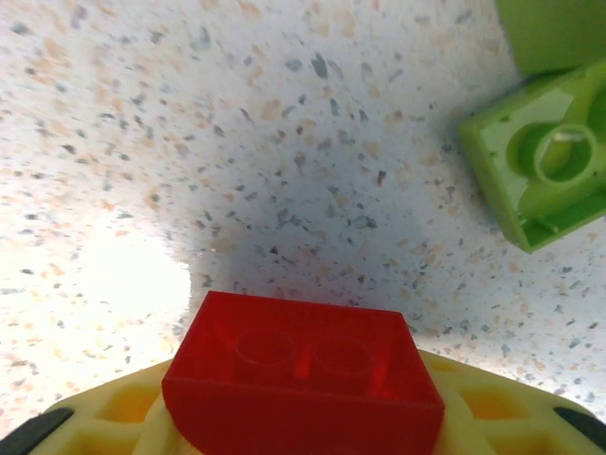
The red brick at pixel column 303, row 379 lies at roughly 0.08 meters from the camera.
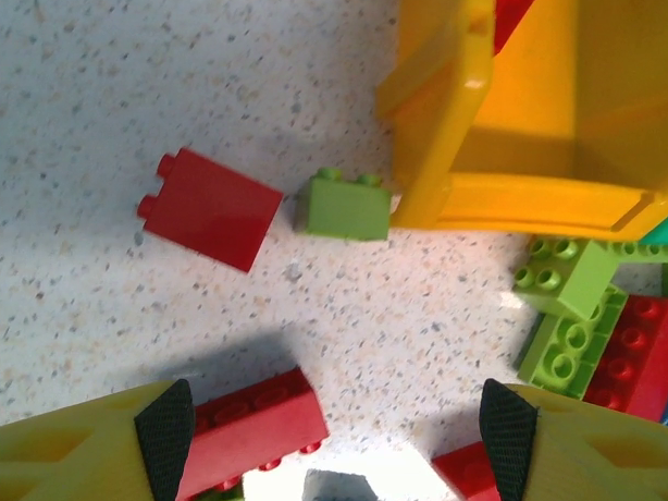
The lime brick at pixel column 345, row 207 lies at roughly 0.16 meters from the camera.
